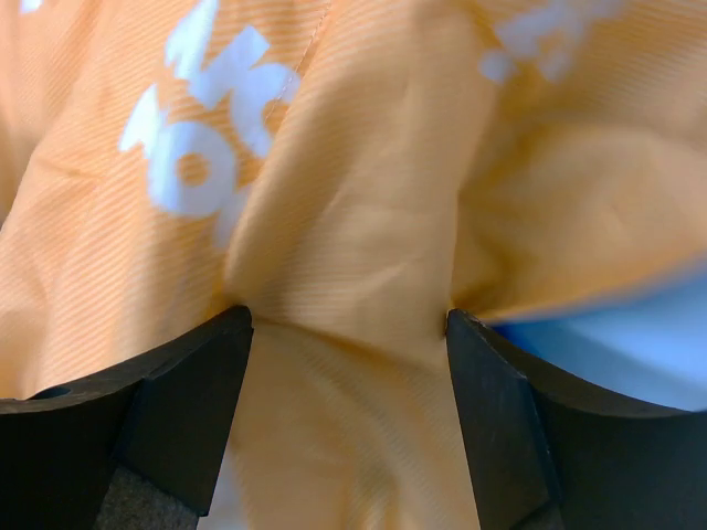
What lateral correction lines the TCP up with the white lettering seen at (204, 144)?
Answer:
3.7cm left, roughly.
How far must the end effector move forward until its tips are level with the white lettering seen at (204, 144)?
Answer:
2.2cm in the pointing direction.
